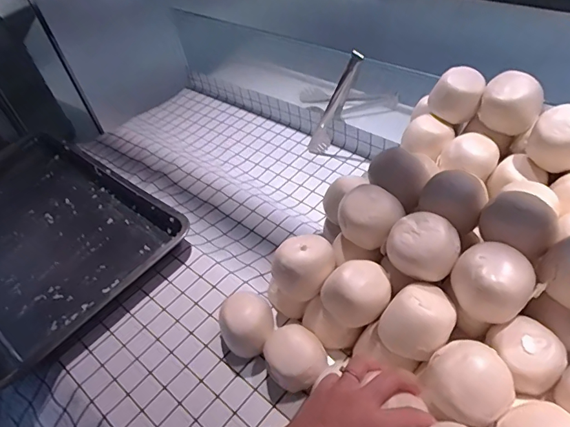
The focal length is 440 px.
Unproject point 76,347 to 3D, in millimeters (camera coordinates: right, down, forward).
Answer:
(-345, 223, 725)

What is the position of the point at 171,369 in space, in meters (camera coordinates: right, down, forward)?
(-0.174, 0.240, 0.671)

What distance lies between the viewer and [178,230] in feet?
2.746

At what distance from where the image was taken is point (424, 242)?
54.5cm

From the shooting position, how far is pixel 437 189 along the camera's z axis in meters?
0.608

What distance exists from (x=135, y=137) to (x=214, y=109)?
236mm

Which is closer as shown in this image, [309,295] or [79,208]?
[309,295]

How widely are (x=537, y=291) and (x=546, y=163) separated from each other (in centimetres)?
23.7

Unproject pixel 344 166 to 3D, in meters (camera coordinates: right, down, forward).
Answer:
(0.144, -0.114, 1.069)

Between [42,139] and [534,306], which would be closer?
[534,306]

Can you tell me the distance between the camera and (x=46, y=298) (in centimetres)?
81.3

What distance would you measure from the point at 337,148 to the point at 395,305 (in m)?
0.605

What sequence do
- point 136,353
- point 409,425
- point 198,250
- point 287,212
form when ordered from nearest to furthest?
1. point 409,425
2. point 136,353
3. point 198,250
4. point 287,212

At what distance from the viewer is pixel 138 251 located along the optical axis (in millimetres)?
849

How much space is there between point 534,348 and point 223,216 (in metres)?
0.631

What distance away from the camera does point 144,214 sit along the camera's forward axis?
0.894m

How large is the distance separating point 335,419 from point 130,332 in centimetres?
47.3

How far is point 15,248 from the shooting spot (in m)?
0.949

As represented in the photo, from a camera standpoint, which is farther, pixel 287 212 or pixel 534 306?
pixel 287 212

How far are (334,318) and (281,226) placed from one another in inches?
12.42

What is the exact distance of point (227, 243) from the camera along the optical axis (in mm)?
878

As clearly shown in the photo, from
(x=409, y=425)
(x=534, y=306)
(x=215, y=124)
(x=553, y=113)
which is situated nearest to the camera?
(x=409, y=425)

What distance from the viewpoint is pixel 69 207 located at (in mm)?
966
